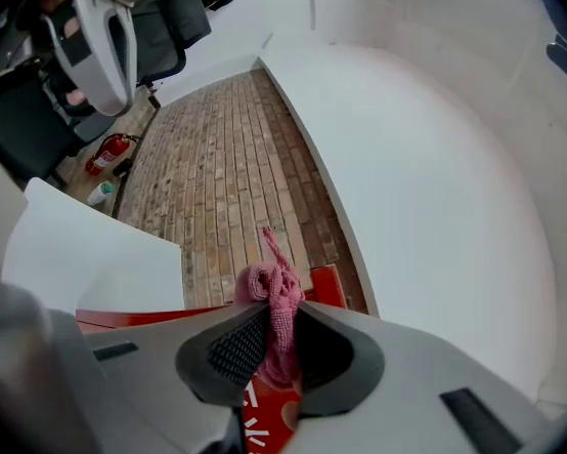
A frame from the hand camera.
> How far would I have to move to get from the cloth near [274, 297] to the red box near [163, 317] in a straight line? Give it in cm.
About 15.0 cm
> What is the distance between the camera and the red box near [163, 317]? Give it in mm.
About 139 mm
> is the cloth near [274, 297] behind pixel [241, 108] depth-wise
No
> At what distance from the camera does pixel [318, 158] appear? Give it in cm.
About 58.0 cm
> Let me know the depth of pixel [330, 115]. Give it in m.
About 0.633 m
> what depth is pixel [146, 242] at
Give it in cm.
About 44.6 cm
